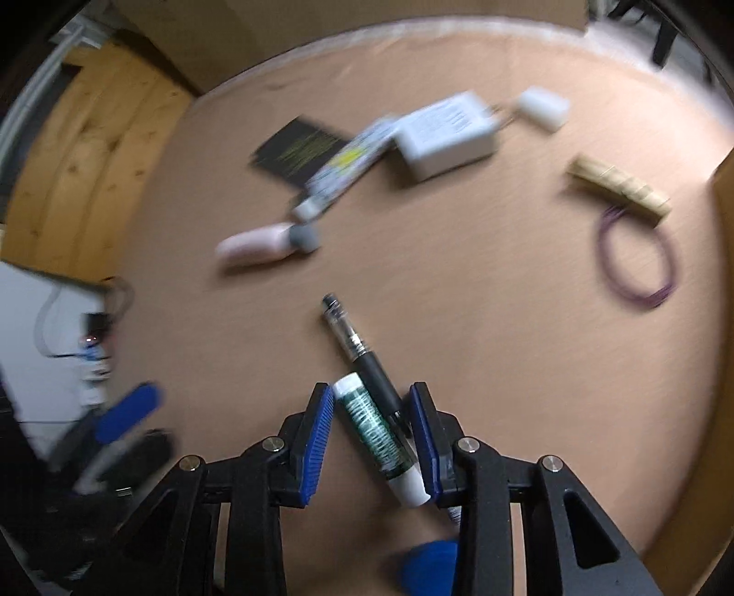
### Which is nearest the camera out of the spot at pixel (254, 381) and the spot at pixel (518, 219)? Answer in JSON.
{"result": "spot at pixel (518, 219)"}

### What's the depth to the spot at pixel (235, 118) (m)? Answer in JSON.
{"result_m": 0.231}

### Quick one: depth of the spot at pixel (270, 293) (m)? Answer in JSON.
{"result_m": 0.168}

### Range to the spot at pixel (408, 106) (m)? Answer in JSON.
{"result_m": 0.146}

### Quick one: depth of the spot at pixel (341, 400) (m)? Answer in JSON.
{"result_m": 0.124}

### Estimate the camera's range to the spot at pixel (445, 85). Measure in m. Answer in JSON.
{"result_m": 0.137}

